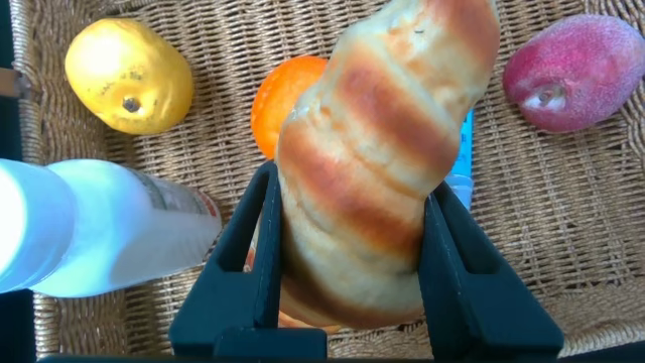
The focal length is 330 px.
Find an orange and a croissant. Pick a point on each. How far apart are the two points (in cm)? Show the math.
Orange: at (282, 96), depth ≈ 18.0 cm
Croissant: at (378, 151), depth ≈ 8.4 cm
Gap in the image plane ≈ 5.4 cm
Depth gap = 18.0 - 8.4 = 9.6 cm
Total distance = sqrt(gap in the image plane^2 + depth gap^2) = sqrt(5.4^2 + 9.6^2) = 11.0 cm
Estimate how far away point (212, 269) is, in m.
0.076
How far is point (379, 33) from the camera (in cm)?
8.3
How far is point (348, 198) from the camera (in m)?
0.087
